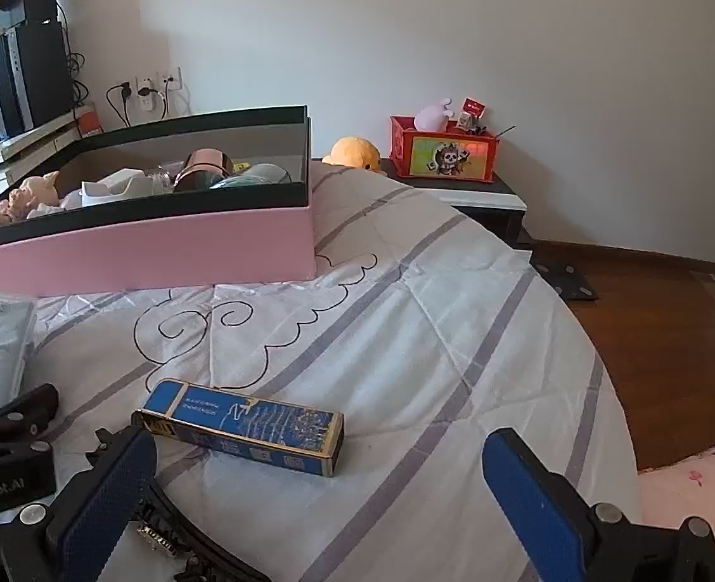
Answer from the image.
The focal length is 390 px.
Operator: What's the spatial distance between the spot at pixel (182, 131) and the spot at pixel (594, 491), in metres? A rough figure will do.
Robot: 0.45
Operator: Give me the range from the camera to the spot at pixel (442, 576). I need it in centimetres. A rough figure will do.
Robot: 10
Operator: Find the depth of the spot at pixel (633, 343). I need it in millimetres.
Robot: 1261
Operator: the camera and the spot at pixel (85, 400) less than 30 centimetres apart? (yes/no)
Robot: yes
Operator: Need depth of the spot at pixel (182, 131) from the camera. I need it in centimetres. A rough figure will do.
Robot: 37
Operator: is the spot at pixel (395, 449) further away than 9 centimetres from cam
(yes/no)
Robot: yes
